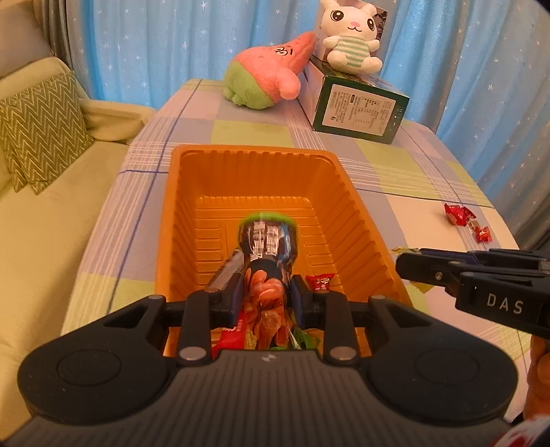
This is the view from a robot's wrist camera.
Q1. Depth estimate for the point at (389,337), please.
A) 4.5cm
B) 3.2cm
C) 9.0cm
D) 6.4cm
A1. D) 6.4cm

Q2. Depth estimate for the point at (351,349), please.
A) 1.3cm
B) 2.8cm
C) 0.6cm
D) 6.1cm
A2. D) 6.1cm

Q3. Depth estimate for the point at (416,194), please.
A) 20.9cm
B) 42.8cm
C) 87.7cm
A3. B) 42.8cm

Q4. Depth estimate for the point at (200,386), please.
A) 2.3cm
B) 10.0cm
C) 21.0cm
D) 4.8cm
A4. D) 4.8cm

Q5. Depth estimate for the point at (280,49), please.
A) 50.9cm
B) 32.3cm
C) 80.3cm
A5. A) 50.9cm

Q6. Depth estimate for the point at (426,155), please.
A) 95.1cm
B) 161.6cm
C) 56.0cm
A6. C) 56.0cm

